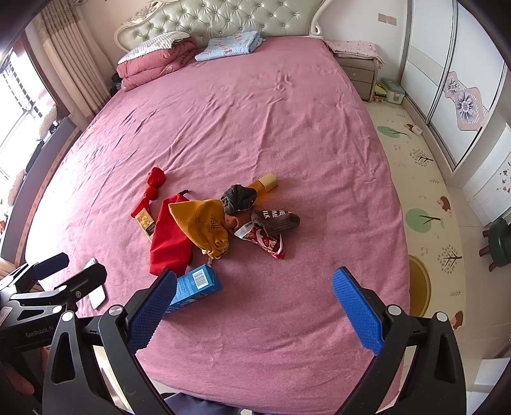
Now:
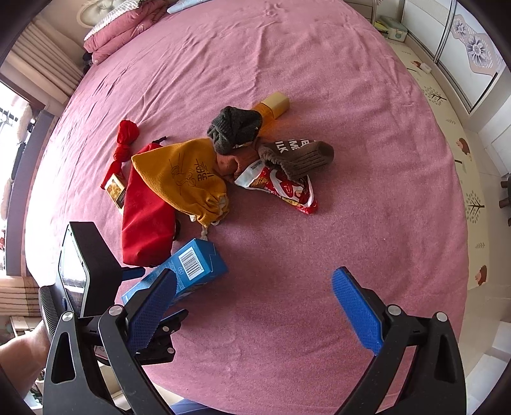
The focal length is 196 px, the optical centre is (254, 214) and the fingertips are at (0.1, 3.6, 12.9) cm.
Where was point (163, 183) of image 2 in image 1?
[189, 227]
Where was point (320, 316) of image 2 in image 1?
[279, 324]
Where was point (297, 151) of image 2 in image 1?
[275, 218]
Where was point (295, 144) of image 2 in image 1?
[275, 213]
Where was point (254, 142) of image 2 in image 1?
[250, 209]
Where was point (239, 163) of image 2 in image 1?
[238, 222]
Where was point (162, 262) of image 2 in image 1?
[178, 277]
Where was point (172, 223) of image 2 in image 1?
[189, 253]
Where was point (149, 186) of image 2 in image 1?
[180, 227]
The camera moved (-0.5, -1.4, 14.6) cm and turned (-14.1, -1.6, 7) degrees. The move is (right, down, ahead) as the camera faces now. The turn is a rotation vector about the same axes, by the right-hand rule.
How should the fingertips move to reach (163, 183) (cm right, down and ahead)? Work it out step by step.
Match in image 1: (189, 227)
Lens distortion: too large to triangulate
Estimated depth ≈ 22.0 cm
Right of the camera ≈ -11.1 cm
Down from the camera ≈ -3.8 cm
Offset = (right, down, depth) - fingertips = (-11.1, -3.8, 22.0) - (0.1, 3.6, 12.9) = (-11.2, -7.4, 9.1) cm
Between the fingers? no
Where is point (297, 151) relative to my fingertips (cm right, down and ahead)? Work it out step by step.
Match in image 1: (275, 218)
Lens distortion: too large to triangulate
Estimated depth ≈ 23.0 cm
Right of the camera ≈ 5.4 cm
Down from the camera ≈ -7.8 cm
Offset = (right, down, depth) - fingertips = (5.4, -7.8, 23.0) - (0.1, 3.6, 12.9) = (5.3, -11.4, 10.1) cm
Between the fingers? no
